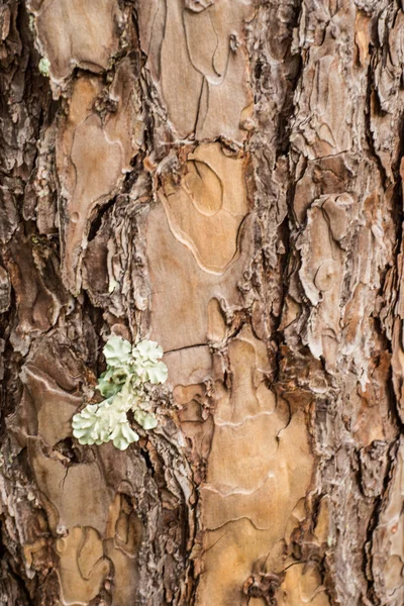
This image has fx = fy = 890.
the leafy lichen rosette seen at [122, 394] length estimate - 5 centimetres
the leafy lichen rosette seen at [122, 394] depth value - 37 centimetres
